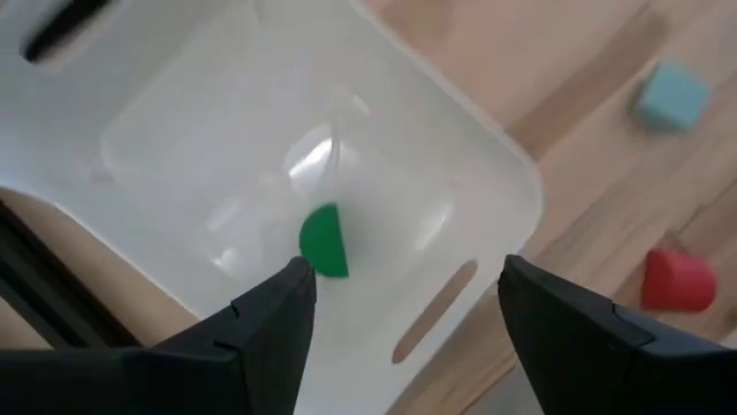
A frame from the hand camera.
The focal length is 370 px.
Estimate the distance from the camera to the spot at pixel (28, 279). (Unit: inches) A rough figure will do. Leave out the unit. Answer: 7
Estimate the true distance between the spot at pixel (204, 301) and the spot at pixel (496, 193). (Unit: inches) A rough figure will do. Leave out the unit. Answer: 7
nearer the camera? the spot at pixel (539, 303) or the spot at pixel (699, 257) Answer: spot at pixel (539, 303)
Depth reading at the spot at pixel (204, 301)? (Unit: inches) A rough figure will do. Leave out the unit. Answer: 8
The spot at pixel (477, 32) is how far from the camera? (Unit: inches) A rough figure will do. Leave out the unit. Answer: 9
